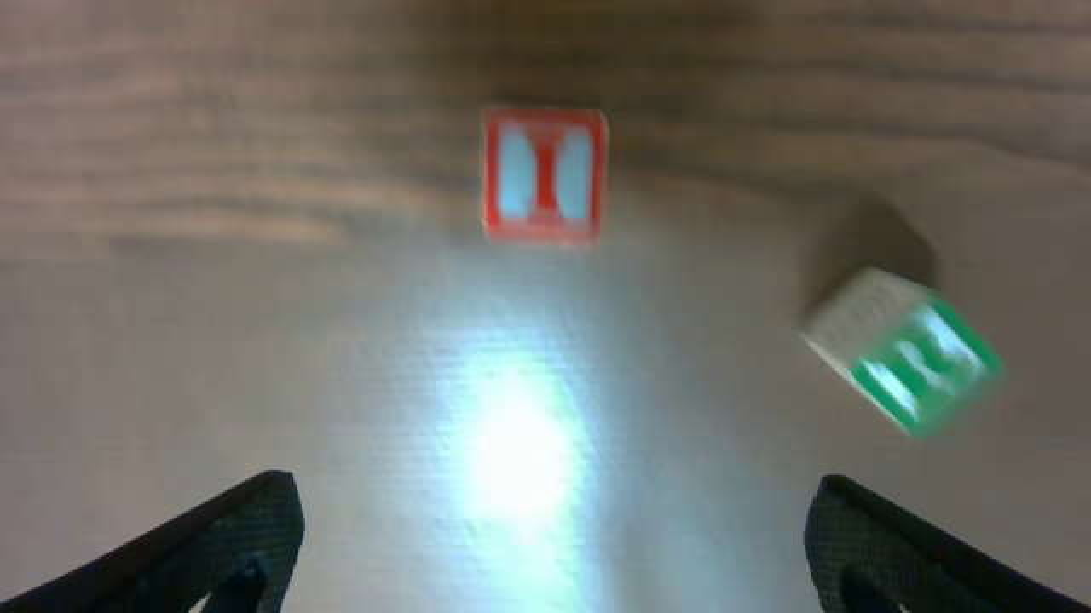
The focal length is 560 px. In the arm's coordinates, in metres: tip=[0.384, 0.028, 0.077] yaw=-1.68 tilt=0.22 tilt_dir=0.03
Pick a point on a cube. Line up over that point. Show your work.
Cube: at (892, 338)
Where the gripper would land: (555, 347)
Offset right in the image ≈ 0.089 m
Offset up in the image ≈ 0.014 m
Image right, in the arm's axes = (cos(yaw), sin(yaw)) = (cos(-1.68), sin(-1.68)) = (-0.109, -0.994)
Image up, in the arm's axes = (-sin(yaw), cos(yaw)) = (0.994, -0.109)
Move = offset right · image right + offset up · image up = 0.089 · (-0.109, -0.994) + 0.014 · (0.994, -0.109) = (0.004, -0.090) m
Target = tip + move = (0.384, 0.028) + (0.004, -0.090) = (0.388, -0.062) m
Distance to move = √(0.004² + (-0.090)²) = 0.090 m
Lined up before moving (within 0.02 m)? 0.090 ≥ 0.02, so no
